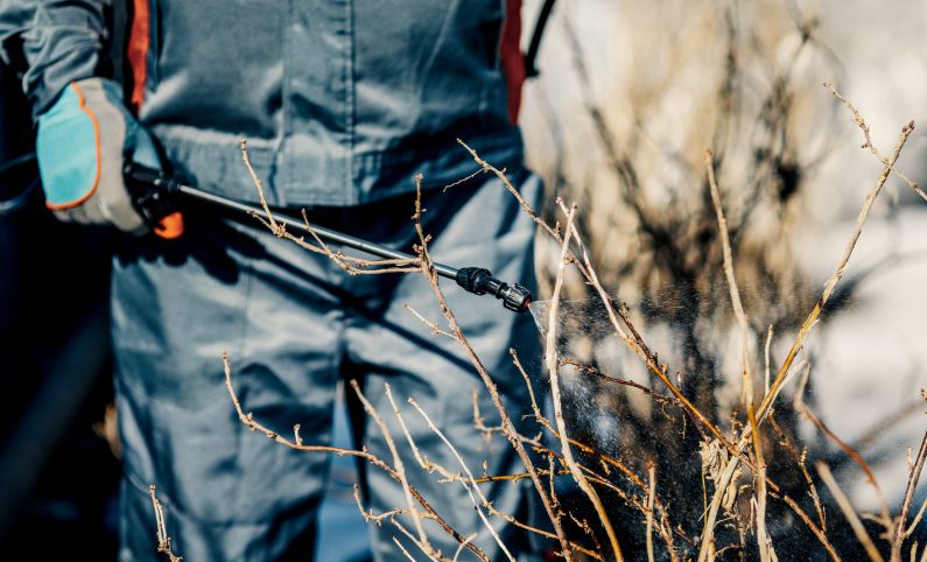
the glove at pixel (95, 157) how wide
In cm, please. Tell me briefly.
Answer:
Maybe 11.1 centimetres.
Compute the real length of the black nozzle at pixel (493, 288). In cm, please. Tell me briefly.
Answer:
6.3 centimetres.
Is the glove at pixel (95, 157) or the black nozzle at pixel (493, 288) the nearer one? Answer in a sentence.
Answer:
The black nozzle is closest.
Depth reading at the sprayer wand? In cm, please. Tell me briefly.
Answer:
About 102.6 centimetres from the camera.
What is the true 3D distance from the black nozzle at pixel (493, 288) to the sprayer wand at pixel (169, 188)? In cm, please. Tell me briefly.
Answer:
roughly 35.0 centimetres
